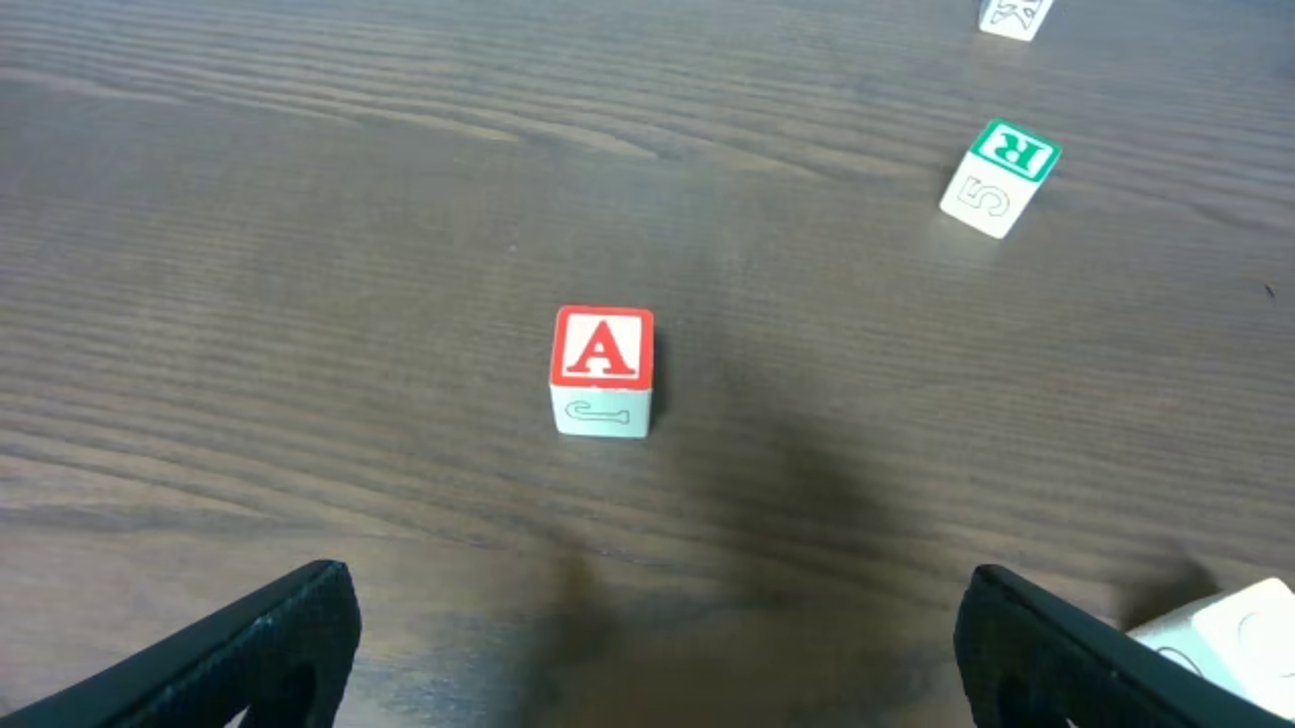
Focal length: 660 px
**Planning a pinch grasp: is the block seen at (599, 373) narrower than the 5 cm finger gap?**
yes

